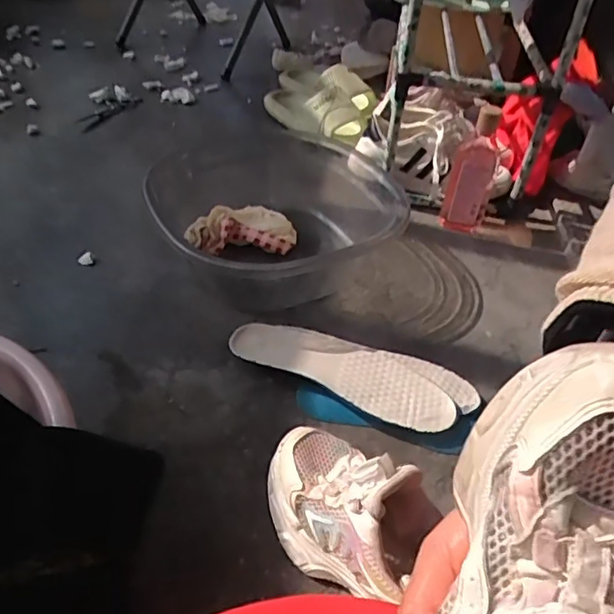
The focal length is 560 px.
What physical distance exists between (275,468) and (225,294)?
0.816 ft

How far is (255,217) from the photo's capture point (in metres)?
0.75

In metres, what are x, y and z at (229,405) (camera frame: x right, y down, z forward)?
(-0.079, 0.100, 0.566)

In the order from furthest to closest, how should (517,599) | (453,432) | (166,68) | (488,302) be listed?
(166,68) > (488,302) > (453,432) > (517,599)

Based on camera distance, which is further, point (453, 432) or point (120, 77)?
point (120, 77)

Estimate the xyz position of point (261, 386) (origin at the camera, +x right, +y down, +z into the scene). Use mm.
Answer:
(-48, 84, 584)

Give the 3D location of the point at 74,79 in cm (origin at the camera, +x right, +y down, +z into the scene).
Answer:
(-46.2, -45.2, 110.2)

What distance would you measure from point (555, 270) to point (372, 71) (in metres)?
0.65

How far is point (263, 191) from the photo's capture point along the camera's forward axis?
0.82 metres

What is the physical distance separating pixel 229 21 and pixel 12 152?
0.79m

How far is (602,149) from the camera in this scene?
79.0 cm

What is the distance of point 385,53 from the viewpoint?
3.796 ft

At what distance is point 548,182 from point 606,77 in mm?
264

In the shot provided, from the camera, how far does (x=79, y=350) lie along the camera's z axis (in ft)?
1.95

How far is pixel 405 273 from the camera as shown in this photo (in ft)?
2.40

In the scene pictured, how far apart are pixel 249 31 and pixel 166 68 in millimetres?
195

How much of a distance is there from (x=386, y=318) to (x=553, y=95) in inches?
14.22

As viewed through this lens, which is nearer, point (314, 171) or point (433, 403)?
point (433, 403)

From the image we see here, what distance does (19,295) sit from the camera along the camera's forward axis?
638 mm

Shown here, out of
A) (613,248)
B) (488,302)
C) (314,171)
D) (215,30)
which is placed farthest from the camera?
(215,30)

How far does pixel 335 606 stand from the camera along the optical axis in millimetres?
322

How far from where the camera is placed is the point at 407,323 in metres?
0.66

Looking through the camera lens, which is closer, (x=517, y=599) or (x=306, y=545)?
(x=517, y=599)
